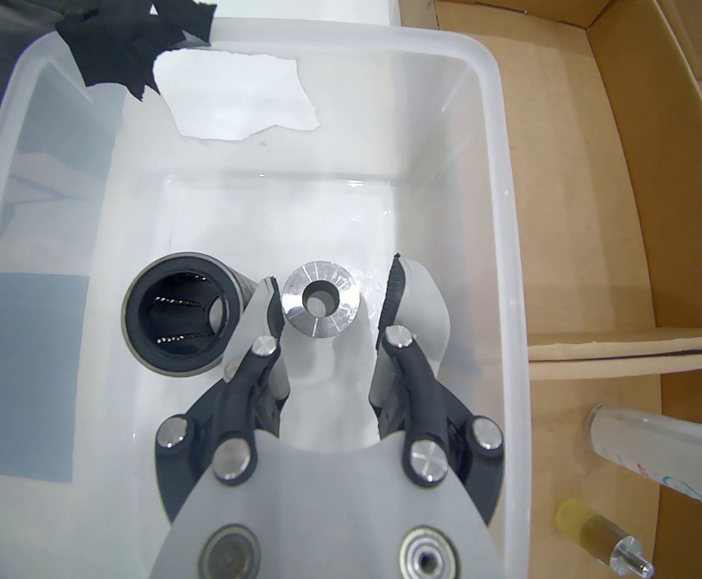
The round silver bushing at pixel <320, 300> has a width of 3.8cm.
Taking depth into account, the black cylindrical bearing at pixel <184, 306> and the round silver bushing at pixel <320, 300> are 7.2cm apart.
